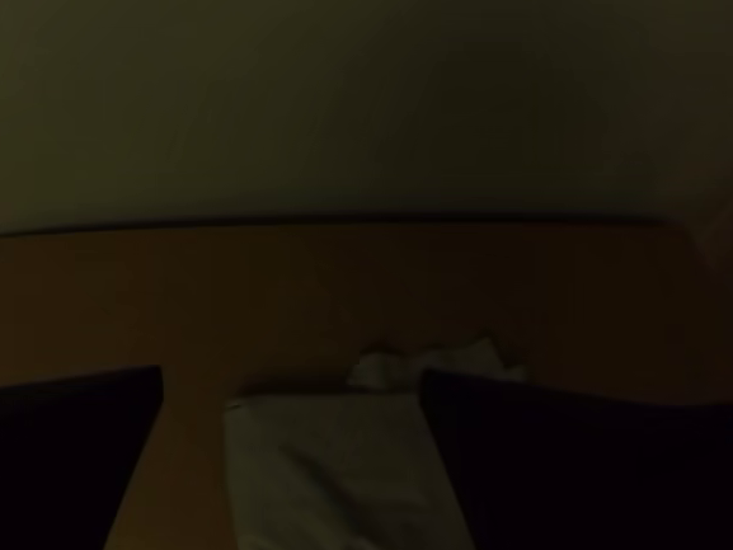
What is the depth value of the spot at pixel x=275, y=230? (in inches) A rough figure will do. 20
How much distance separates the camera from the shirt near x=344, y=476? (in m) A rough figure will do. 0.38
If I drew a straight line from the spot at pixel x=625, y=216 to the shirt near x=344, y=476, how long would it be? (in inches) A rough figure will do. 28
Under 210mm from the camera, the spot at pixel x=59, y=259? no
